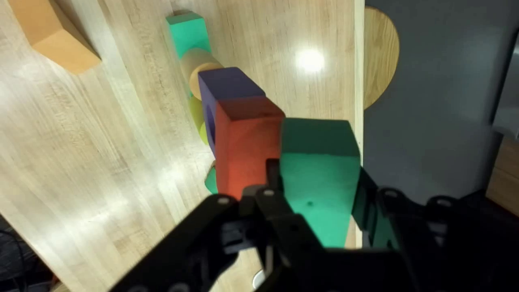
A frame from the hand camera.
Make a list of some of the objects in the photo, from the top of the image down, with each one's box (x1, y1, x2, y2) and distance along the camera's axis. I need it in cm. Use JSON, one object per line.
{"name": "orange wooden block", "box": [9, 0, 100, 74], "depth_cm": 30.2}
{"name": "wooden cylinder", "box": [180, 48, 223, 100], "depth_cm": 28.3}
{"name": "purple block", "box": [199, 67, 265, 154], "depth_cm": 23.0}
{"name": "orange wooden block", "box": [215, 97, 285, 200], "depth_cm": 17.8}

